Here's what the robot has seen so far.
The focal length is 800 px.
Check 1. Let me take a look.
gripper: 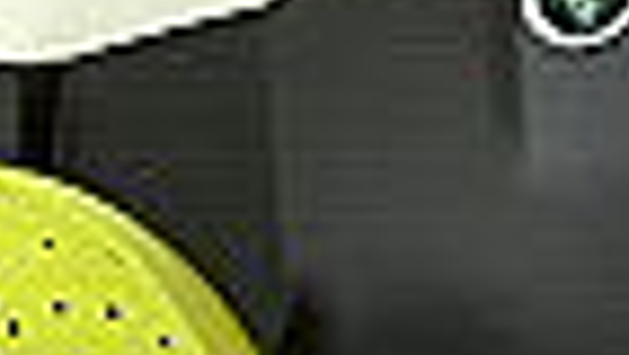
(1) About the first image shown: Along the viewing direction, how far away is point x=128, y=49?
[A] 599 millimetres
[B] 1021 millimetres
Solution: [A] 599 millimetres
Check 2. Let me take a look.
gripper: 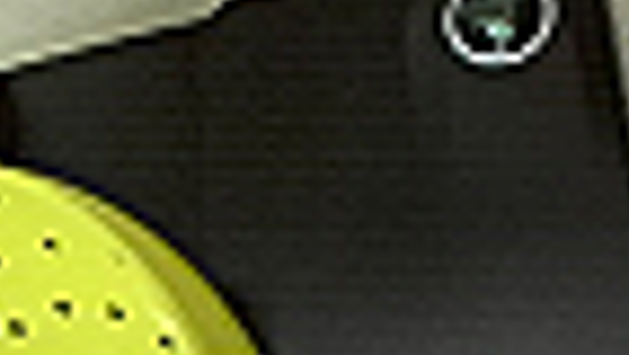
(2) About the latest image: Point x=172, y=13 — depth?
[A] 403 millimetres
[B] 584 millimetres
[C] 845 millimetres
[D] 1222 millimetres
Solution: [C] 845 millimetres
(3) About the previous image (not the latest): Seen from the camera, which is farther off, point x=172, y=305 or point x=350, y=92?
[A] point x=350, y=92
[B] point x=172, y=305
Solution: [A] point x=350, y=92
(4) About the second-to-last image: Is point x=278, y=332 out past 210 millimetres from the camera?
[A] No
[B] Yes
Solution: [B] Yes
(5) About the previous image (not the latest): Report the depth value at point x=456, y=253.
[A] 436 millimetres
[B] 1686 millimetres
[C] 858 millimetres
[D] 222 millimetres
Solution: [A] 436 millimetres
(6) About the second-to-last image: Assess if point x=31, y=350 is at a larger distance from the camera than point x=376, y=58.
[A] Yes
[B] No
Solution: [B] No
